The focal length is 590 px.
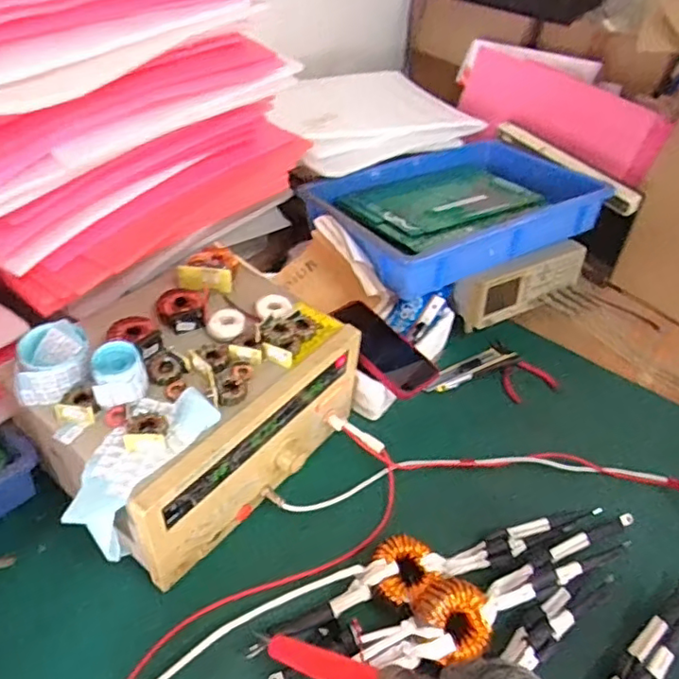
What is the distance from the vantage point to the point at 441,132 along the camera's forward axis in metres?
1.067

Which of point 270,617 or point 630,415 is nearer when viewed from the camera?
point 270,617

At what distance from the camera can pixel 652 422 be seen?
2.891ft

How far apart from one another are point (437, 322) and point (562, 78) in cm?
56.8

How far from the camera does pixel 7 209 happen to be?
0.550 m

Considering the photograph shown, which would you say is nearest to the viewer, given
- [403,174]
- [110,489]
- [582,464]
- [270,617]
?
[110,489]

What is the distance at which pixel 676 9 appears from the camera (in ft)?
3.357

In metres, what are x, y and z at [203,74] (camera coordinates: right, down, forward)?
(-0.153, -0.299, 0.661)

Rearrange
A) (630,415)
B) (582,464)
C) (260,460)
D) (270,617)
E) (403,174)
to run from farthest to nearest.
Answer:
(403,174)
(630,415)
(582,464)
(260,460)
(270,617)

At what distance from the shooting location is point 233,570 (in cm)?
66.3

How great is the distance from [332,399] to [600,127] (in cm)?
74.2

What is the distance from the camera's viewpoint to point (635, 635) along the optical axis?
2.038ft

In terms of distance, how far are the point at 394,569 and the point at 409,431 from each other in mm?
256

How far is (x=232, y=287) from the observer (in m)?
0.724

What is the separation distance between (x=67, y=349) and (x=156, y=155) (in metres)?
0.273

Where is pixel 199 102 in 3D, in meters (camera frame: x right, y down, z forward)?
(-0.158, -0.267, 0.662)

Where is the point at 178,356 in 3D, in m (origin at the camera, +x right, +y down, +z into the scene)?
(-0.171, 0.019, 0.624)

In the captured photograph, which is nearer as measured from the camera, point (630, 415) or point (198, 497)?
point (198, 497)

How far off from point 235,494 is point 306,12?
1.318 m

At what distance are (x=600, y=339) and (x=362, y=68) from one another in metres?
1.042

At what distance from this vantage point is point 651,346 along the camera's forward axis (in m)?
1.026

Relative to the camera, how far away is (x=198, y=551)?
63.1cm

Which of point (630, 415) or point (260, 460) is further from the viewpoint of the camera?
point (630, 415)
